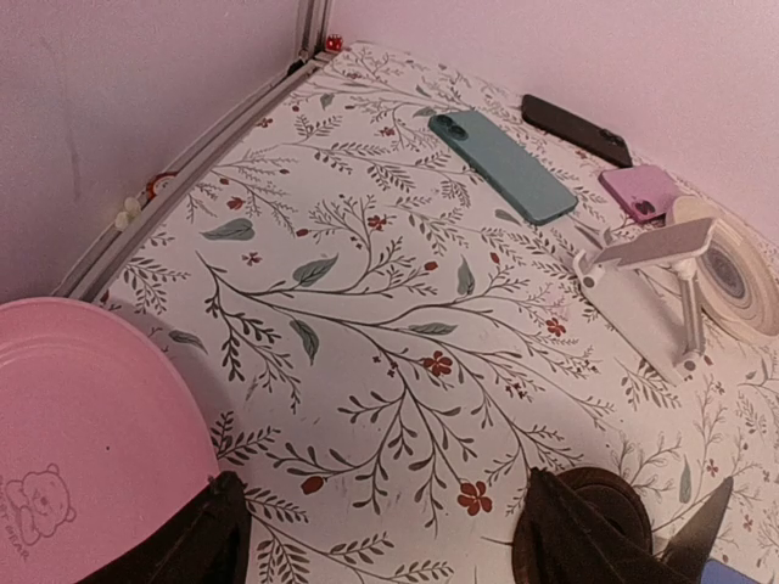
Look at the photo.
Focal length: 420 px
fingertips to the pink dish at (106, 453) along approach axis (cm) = 4.3
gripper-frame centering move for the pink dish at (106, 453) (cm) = left: 13.2; down: 5.0
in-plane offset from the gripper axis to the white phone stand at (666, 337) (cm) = right: 21.8; down: 6.6
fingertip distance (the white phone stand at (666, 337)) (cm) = 28.2
